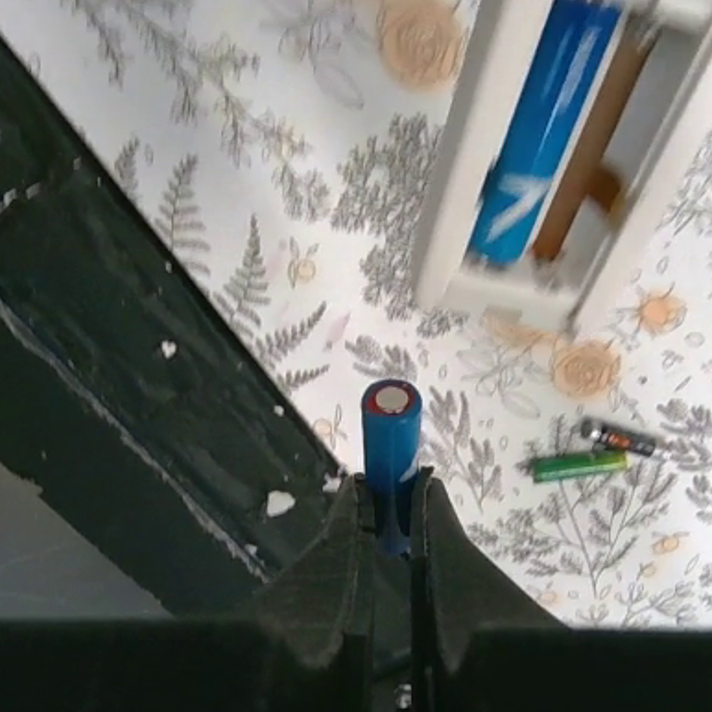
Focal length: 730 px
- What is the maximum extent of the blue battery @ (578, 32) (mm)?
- 41mm.
